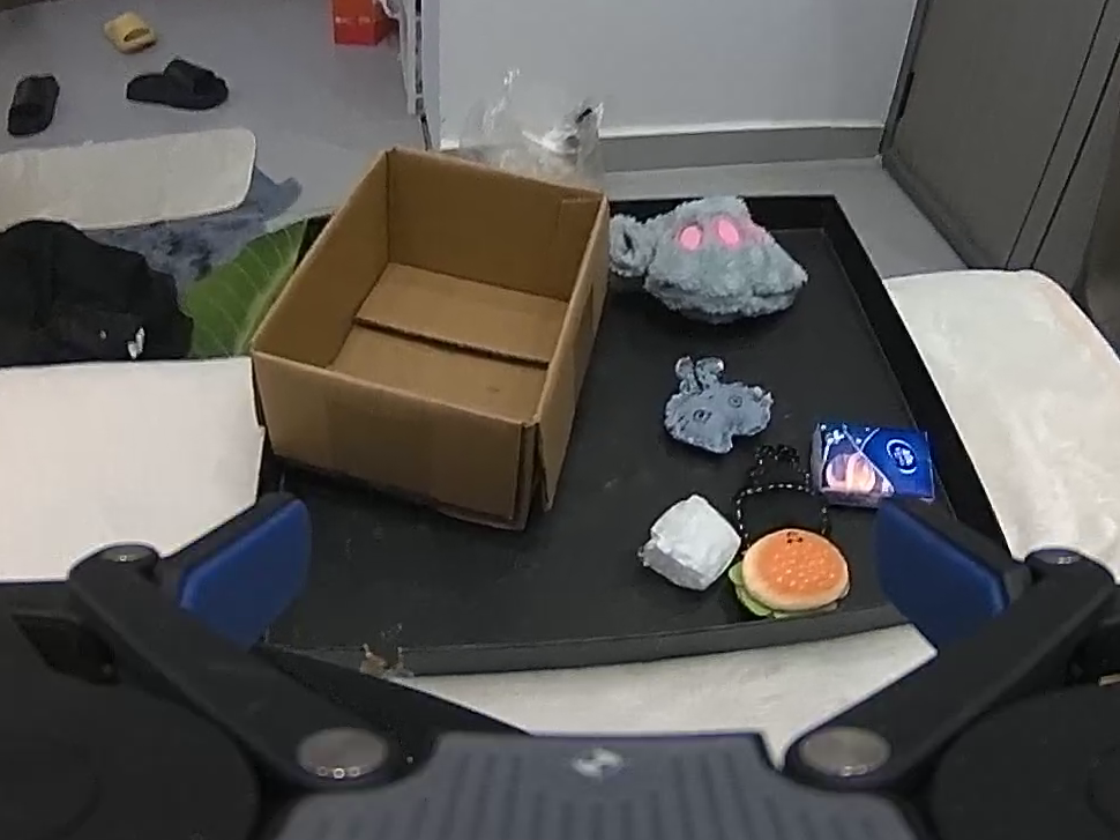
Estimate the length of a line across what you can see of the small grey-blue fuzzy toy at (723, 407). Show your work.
True size ≈ 6.2 cm
Opposite edges: (673, 394), (769, 419)
Size in pixels = √((769 - 673)² + (419 - 394)²) = 99 px
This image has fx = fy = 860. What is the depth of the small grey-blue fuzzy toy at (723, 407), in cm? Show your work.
Distance from the camera = focal length × true size / size in pixels = 860 × 6.2 / 99 = 53.9 cm
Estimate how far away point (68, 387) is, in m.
0.50
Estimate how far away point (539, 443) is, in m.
0.41
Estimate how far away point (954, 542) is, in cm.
10.7
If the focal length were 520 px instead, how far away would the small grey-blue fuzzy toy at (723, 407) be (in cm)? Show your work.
Distance from the camera = focal length × true size / size in pixels = 520 × 6.2 / 99 = 32.6 cm
